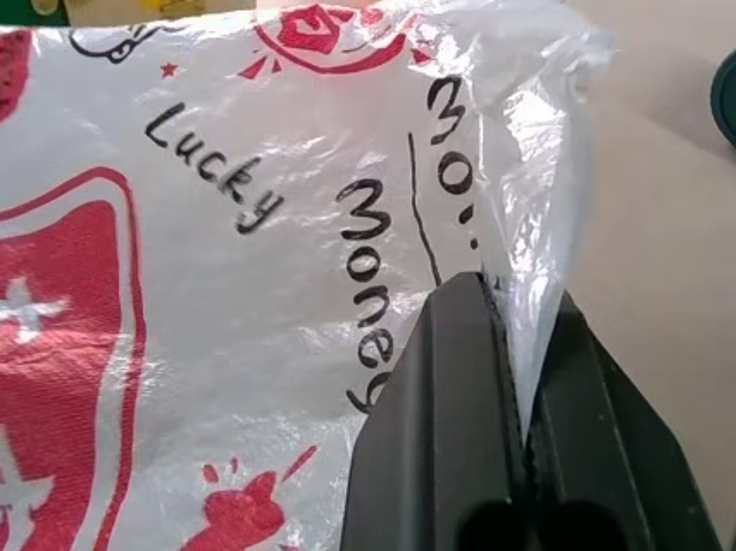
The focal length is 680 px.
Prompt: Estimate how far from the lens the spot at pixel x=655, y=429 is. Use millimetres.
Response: 64mm.

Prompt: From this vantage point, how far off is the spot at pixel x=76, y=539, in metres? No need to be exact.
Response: 0.11m.

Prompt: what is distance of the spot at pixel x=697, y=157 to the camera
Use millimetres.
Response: 361mm.

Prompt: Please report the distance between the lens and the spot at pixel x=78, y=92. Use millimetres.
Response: 138mm.

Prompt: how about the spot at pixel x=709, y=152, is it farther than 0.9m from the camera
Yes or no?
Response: No.

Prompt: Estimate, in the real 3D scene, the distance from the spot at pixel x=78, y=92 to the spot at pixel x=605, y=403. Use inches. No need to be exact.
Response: 5in.

